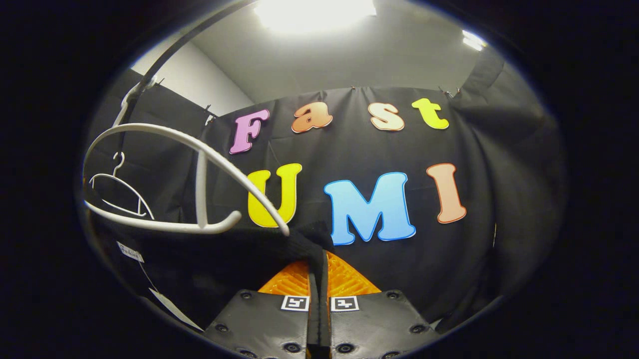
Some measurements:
Give the depth of the spot at pixel x=398, y=202 relative to the camera.
(A) 57.9 cm (B) 101.4 cm (C) 33.1 cm
A
Would you say the spot at pixel x=435, y=179 is behind the spot at pixel x=236, y=87, depth-wise, from the camera's view?
(A) Yes (B) No
B
Work out how far the spot at pixel x=453, y=167 is from the camera's viewpoint.
(A) 31.1 cm (B) 55.4 cm
B
Estimate the camera's range to the spot at pixel x=271, y=224.
(A) 29.8 cm (B) 62.9 cm (C) 43.3 cm (D) 20.5 cm
B
How far is the spot at pixel x=236, y=87 to the spot at pixel x=398, y=202?
(A) 247.2 cm (B) 113.1 cm
A
How much distance separates the camera from the spot at pixel x=267, y=73?
(A) 151.7 cm (B) 84.6 cm (C) 272.2 cm
A
What depth would a depth sensor at the camera report for the spot at pixel x=327, y=145?
(A) 133.7 cm (B) 246.9 cm (C) 39.3 cm (D) 72.5 cm
D
how far is it the spot at pixel x=435, y=179 to the spot at pixel x=267, y=73
(A) 220.1 cm (B) 479.4 cm
A
